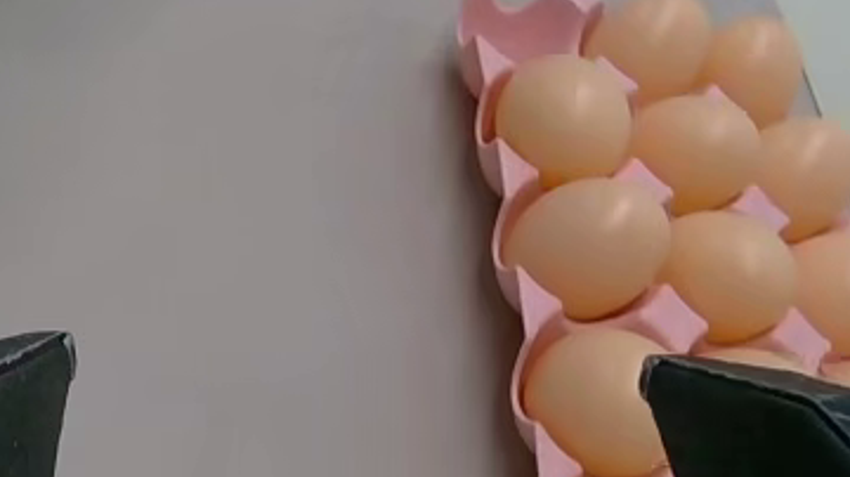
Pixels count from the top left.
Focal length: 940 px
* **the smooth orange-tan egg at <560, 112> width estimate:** 41 mm
